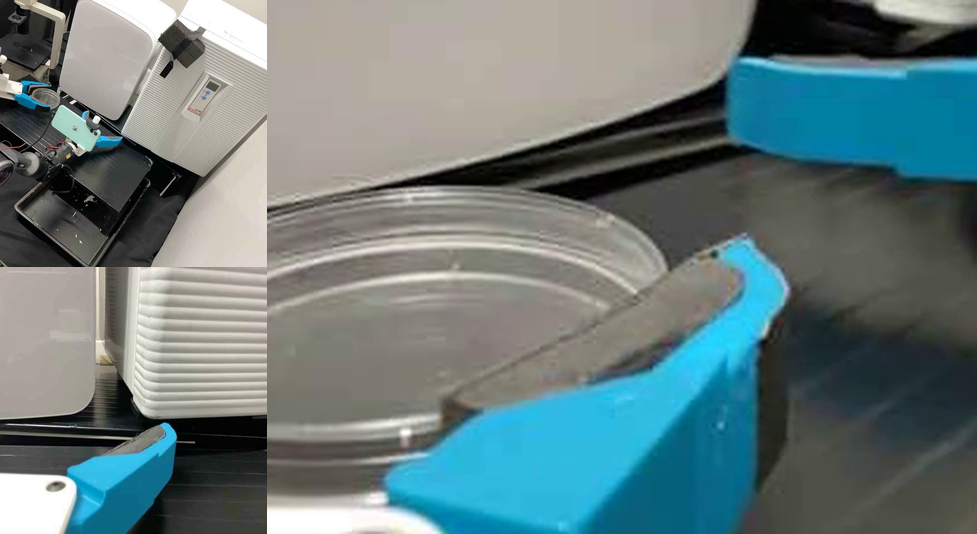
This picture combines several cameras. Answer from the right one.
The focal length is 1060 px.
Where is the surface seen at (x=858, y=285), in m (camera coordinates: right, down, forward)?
(0.065, 0.005, 0.288)

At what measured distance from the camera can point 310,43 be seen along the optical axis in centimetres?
27.9

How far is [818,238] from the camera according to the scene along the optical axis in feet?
1.04

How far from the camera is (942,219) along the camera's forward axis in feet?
1.11

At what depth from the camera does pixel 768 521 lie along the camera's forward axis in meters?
0.20

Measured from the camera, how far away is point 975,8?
41.8cm

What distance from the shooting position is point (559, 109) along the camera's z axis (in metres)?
0.35

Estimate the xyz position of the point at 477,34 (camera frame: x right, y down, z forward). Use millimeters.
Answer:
(-43, -70, 318)

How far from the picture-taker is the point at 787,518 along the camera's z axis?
0.20 metres

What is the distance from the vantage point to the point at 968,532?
0.648 ft

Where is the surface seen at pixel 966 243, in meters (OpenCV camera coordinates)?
(0.107, -0.007, 0.323)

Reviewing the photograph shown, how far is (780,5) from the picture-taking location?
46.7 centimetres
